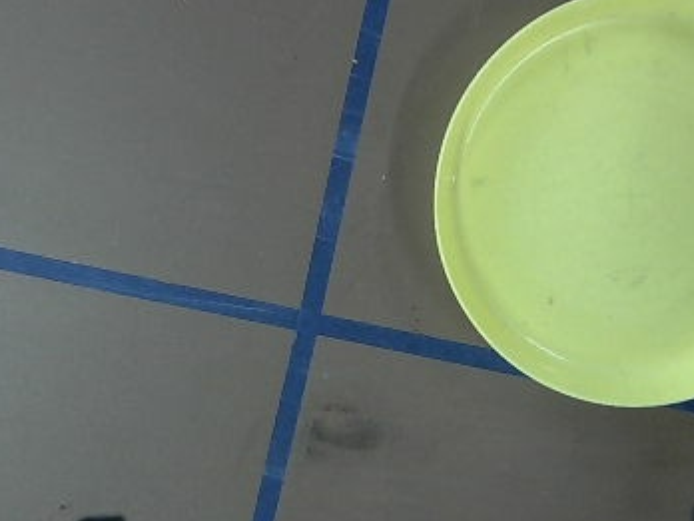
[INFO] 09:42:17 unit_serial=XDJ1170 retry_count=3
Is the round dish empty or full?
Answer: Empty
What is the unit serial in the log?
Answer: XDJ1170
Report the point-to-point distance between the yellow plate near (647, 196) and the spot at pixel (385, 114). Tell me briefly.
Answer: About 0.123 metres apart.
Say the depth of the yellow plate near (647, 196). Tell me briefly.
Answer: Looks like 0.415 metres.
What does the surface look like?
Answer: It is a plain grey-brown surface with crossing blue lines on it.
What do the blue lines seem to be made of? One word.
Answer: Tape
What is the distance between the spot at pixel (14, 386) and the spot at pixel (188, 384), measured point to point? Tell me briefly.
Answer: Best guess: 0.079 metres.
